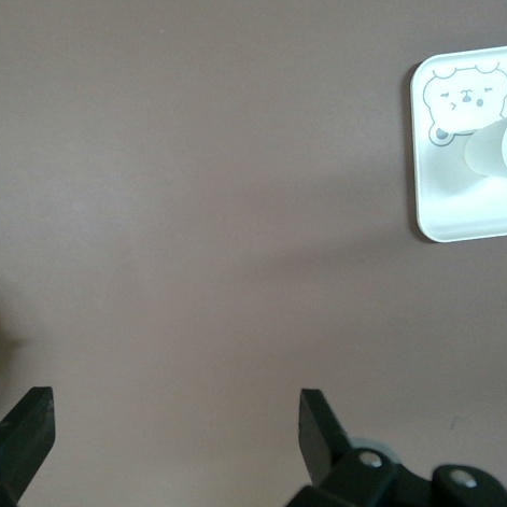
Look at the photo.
Question: Quick check: fingertips to the cup at (506, 152), along the approach axis, how far?
A. 45.4 cm
B. 27.4 cm
Answer: B.

Question: lateral delta fingertips to the cup at (506, 152)
A. 32.2 cm to the right
B. 32.2 cm to the left
Answer: A.

Question: Homework: in the wrist camera image, how far above or below the gripper axis is the cup at (506, 152)?
A. 14.3 cm down
B. 14.3 cm up
Answer: B.

